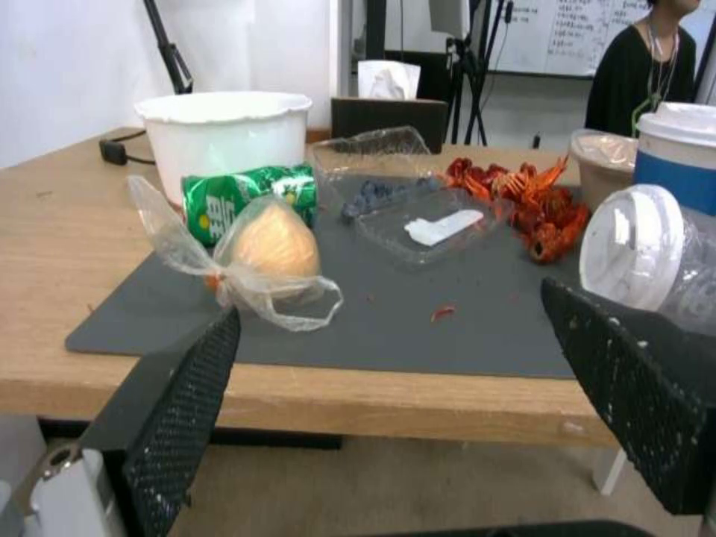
**Question:** Relative to the camera, is the spot at pixel (511, 40) nearer than the bagged bun located at (272, 247)?
**Answer:** No.

**Question:** Tell me the distance from the viewpoint to the spot at pixel (584, 110). Report lengths in mm. Roughly is fine. Digits only.
**Answer:** 2578

**Question:** What distance is the spot at pixel (39, 330) from the camera at, in mm? Roughly is fine. Digits only.
**Answer:** 287

